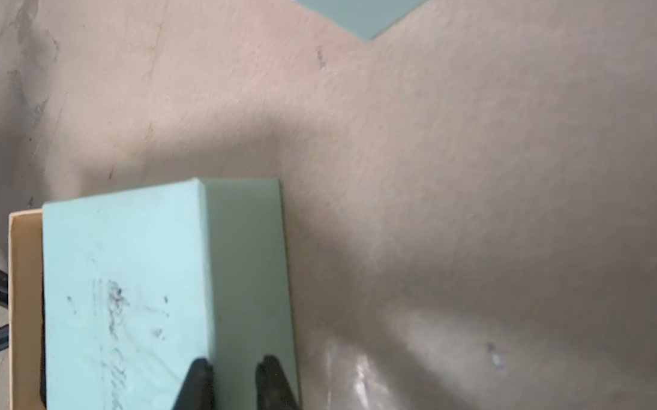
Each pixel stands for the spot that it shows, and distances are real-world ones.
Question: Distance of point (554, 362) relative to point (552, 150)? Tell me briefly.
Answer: Roughly 1.6 inches in a straight line.

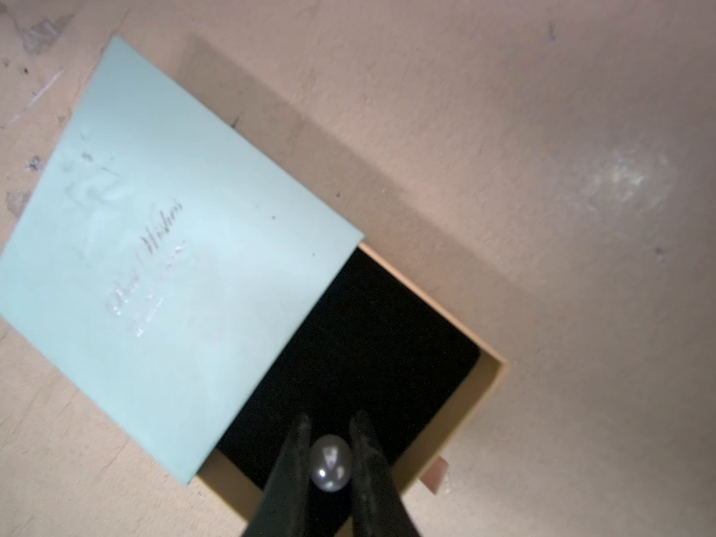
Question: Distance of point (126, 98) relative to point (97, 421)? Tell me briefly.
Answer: Roughly 5.3 inches in a straight line.

